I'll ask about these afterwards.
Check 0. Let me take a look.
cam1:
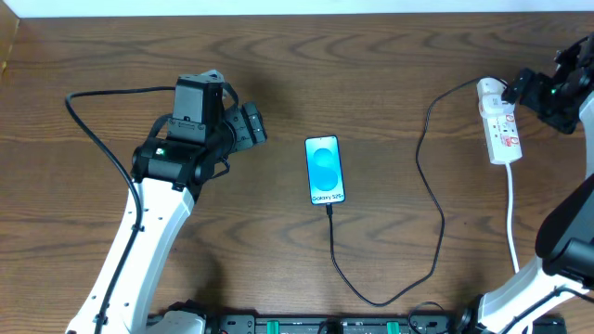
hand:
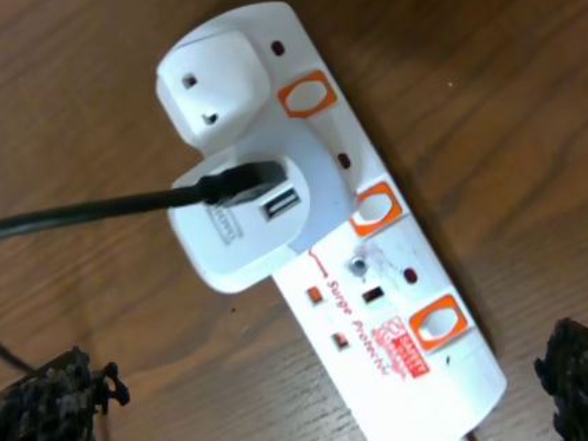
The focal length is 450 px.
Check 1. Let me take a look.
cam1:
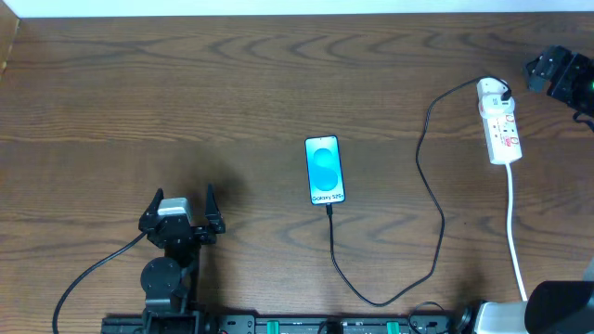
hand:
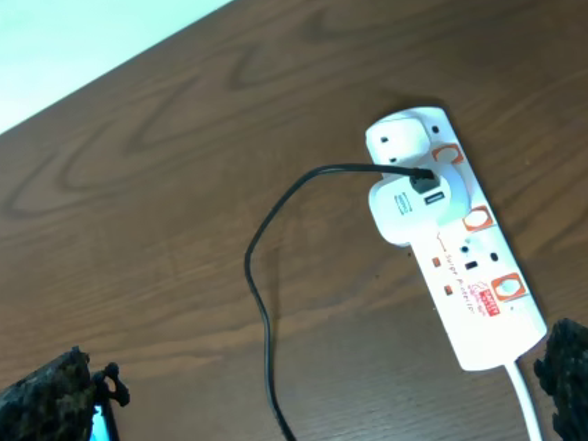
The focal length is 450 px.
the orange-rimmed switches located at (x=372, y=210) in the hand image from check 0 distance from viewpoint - 7.5 inches.
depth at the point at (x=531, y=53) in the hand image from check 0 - 7.5 inches.
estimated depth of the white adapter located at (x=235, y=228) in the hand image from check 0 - 6.5 inches.
